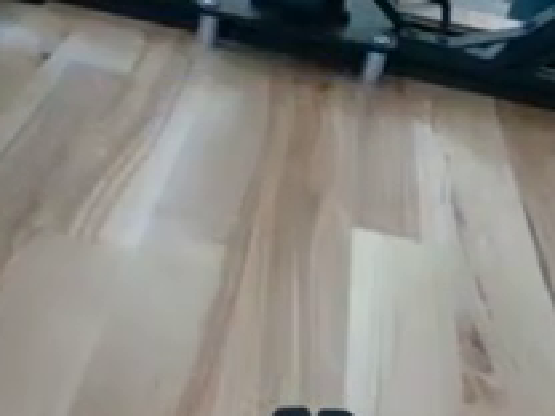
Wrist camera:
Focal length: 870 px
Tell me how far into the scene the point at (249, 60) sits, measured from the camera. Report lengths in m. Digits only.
0.55
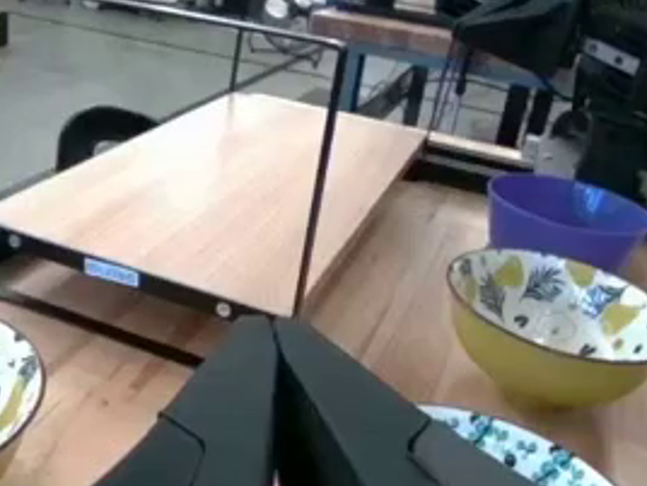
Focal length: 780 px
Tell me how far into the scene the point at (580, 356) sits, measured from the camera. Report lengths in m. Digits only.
0.40
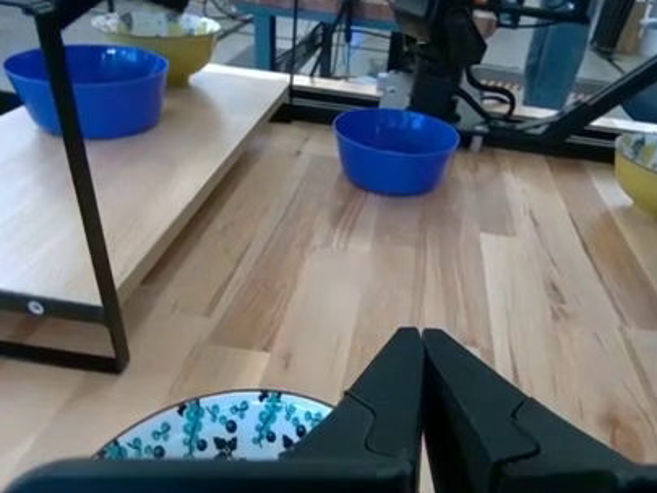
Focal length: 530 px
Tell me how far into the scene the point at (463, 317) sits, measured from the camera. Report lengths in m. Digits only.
0.34
